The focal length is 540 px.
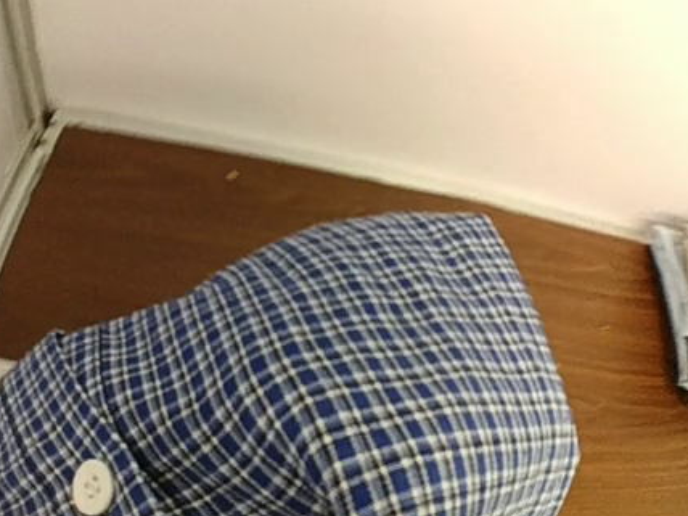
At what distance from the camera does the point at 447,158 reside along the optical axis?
610 mm

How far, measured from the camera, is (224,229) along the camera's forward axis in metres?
0.520

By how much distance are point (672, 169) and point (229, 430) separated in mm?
673

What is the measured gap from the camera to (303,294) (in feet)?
0.380

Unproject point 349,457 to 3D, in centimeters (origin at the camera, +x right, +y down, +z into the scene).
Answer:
(0.1, 3.2, 8.4)

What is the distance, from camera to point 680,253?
60.3cm

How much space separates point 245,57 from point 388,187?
21.3cm

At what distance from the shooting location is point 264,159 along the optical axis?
0.578m

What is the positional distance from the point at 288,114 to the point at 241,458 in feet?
1.648

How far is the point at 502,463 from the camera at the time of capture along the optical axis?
0.088m

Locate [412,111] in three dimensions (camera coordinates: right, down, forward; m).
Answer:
(0.072, -0.156, 0.558)

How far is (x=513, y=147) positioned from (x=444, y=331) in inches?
21.00

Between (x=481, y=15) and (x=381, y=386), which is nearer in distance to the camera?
(x=381, y=386)

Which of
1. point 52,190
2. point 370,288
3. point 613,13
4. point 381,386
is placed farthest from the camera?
point 52,190

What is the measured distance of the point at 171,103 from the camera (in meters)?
0.557

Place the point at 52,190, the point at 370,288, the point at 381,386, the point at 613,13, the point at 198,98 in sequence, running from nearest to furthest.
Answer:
the point at 381,386 → the point at 370,288 → the point at 613,13 → the point at 52,190 → the point at 198,98

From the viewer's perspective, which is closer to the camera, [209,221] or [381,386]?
[381,386]

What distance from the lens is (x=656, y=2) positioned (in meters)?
0.416

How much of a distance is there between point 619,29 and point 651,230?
0.316m

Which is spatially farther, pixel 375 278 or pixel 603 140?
pixel 603 140

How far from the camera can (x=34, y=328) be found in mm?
419

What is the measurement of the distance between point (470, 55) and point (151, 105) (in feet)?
1.127

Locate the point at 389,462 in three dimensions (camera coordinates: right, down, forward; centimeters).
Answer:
(0.7, 3.3, 8.3)
